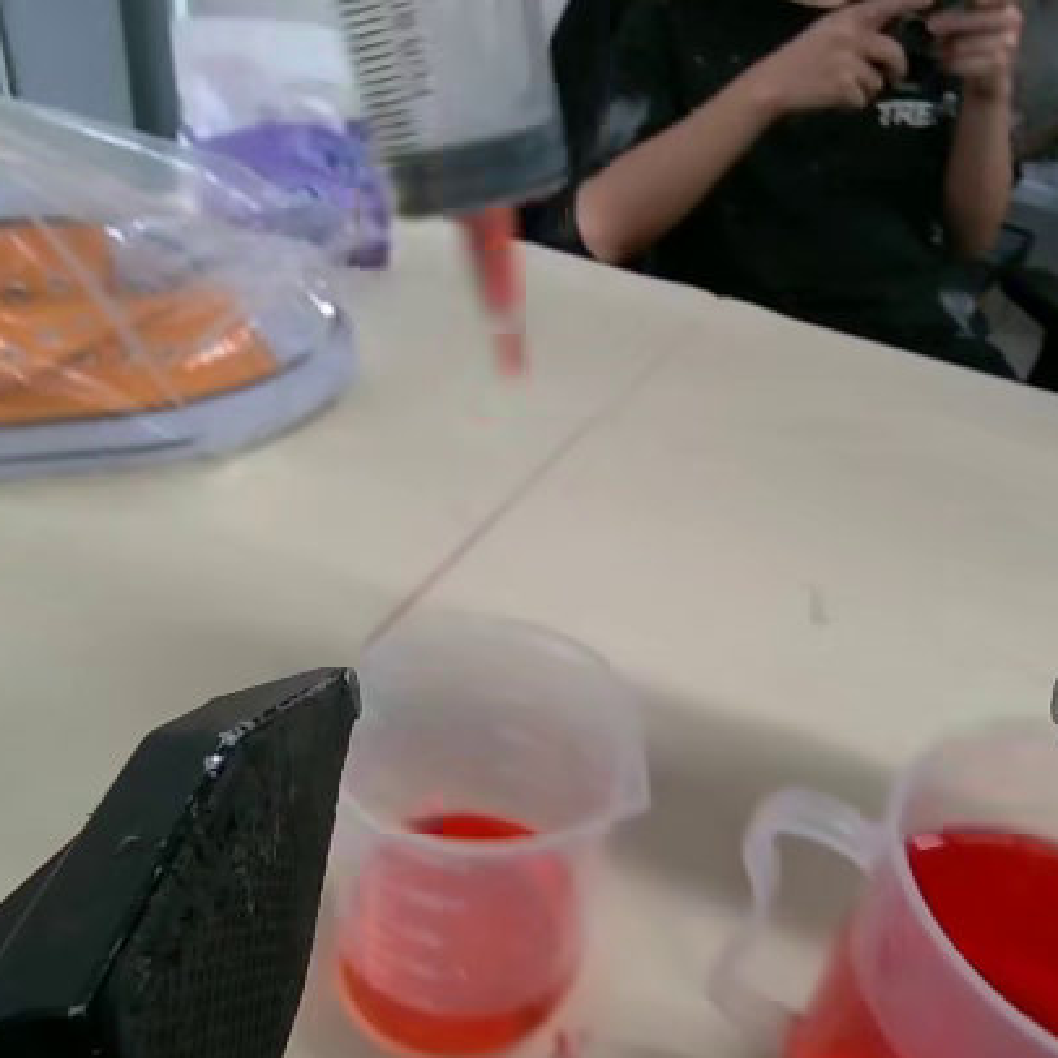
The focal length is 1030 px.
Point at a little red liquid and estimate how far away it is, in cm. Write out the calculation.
Pixel: (457, 957)
Endpoints: (340, 953), (574, 957)
Size in pixels = √((574 − 340)² + (957 − 953)²) = 234 px
Physical size ≈ 5.8 cm
Depth = focal length × physical size / size in pixels = 1030 × 5.8 / 234 = 25.5 cm
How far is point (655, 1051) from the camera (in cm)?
26.0
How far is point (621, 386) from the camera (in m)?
0.58
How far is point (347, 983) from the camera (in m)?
0.26
